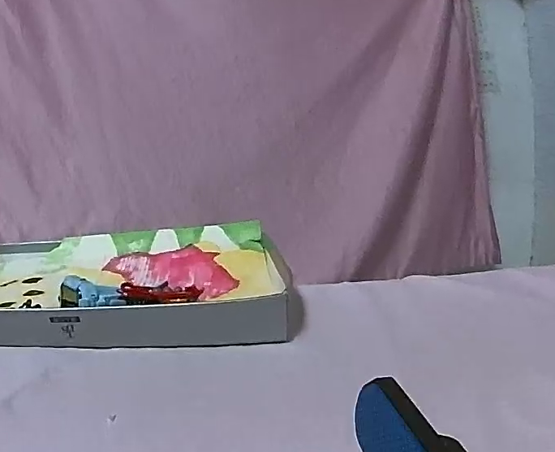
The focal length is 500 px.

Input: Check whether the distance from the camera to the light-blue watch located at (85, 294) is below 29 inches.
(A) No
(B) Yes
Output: (B)
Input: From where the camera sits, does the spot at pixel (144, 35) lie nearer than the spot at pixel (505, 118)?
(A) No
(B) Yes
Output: (B)
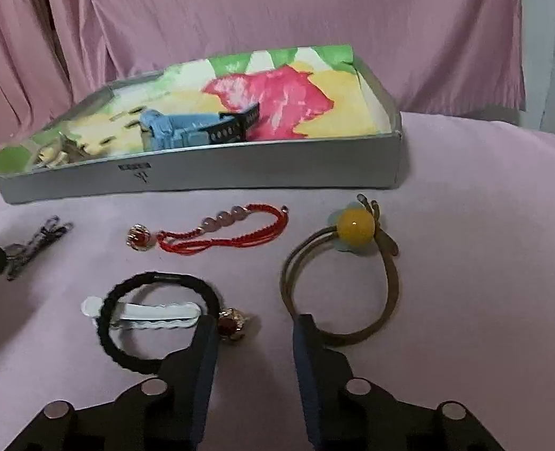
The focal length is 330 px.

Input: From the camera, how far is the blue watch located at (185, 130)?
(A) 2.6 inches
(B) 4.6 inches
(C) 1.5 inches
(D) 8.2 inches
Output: (D)
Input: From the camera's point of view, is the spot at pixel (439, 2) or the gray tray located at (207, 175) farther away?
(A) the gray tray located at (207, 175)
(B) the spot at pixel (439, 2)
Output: (B)
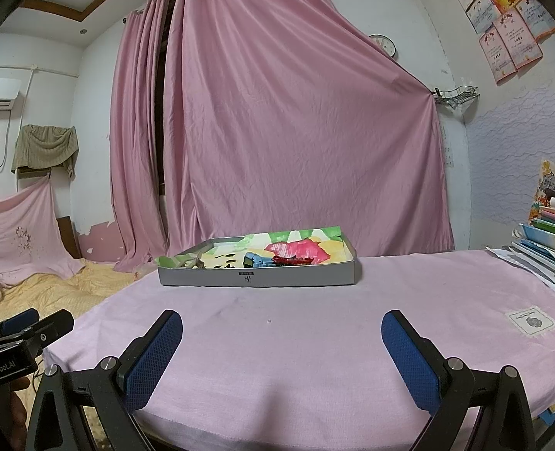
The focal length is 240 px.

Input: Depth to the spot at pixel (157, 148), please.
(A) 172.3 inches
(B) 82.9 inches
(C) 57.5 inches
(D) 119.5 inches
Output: (C)
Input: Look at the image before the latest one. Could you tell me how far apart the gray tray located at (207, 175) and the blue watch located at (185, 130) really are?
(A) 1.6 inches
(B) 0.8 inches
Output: (A)
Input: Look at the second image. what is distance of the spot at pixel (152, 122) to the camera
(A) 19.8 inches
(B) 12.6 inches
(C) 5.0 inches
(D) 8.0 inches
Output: (D)
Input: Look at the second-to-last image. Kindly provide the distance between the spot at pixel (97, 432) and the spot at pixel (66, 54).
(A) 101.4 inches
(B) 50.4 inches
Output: (B)
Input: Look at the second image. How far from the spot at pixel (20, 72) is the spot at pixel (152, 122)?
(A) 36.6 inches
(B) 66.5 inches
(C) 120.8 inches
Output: (B)
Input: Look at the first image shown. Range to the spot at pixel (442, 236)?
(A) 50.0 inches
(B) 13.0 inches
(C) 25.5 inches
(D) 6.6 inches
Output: (A)
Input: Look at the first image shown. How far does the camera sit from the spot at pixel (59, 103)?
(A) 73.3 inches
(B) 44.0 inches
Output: (B)
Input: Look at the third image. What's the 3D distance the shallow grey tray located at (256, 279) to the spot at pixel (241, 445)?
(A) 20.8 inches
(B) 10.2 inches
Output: (B)
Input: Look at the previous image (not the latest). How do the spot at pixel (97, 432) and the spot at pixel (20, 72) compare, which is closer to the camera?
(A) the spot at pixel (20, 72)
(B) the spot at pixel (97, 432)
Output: (B)
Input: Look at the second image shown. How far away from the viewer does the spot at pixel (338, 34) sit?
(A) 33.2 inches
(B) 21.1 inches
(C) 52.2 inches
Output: (A)
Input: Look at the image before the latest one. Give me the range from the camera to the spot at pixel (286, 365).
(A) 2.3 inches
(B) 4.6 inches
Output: (B)
